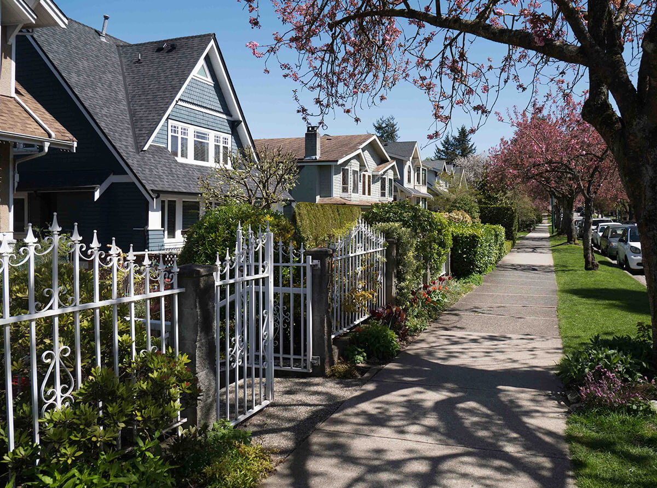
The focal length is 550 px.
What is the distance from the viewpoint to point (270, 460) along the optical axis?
4.61 metres

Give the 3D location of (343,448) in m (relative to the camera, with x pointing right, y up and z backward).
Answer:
(0.13, -1.82, -4.92)

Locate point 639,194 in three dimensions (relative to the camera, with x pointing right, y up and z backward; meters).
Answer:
(3.73, 0.59, -6.61)

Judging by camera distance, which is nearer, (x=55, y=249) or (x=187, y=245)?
(x=55, y=249)

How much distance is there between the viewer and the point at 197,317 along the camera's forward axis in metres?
4.37

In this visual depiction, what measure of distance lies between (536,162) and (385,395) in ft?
66.9

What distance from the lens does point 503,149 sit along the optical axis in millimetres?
32594

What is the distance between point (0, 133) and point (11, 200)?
1.82 metres

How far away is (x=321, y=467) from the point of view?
455cm

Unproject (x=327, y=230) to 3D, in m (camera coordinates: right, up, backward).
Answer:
(-0.02, 0.40, -15.81)

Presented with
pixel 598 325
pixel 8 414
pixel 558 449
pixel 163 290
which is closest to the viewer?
pixel 8 414

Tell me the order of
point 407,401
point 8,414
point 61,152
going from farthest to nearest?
point 61,152, point 407,401, point 8,414

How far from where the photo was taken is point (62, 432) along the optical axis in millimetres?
3045

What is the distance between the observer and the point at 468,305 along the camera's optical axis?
12789mm

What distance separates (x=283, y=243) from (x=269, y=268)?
6.58ft

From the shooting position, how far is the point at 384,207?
42.7ft

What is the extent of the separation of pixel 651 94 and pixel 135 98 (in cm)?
1948

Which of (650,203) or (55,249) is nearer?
(55,249)

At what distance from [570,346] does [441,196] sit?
4596 cm

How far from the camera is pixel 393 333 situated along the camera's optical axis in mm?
8273

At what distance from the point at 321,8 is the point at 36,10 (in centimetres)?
734

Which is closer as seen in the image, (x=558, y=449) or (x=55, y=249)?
(x=55, y=249)

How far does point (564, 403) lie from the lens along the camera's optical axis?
20.1 ft
